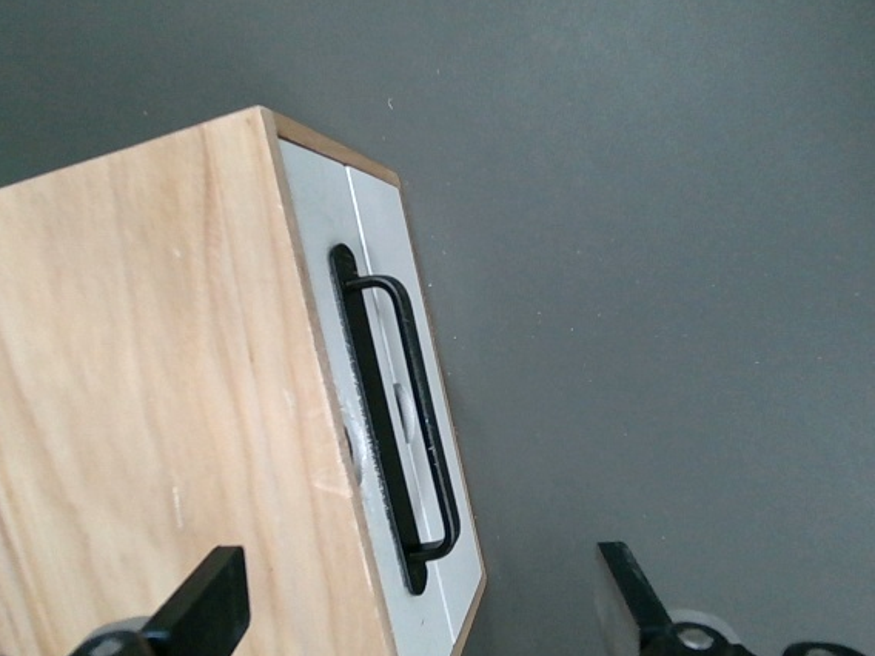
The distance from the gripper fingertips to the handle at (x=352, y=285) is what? Around 7.8 inches.
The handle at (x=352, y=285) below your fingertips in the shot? No.
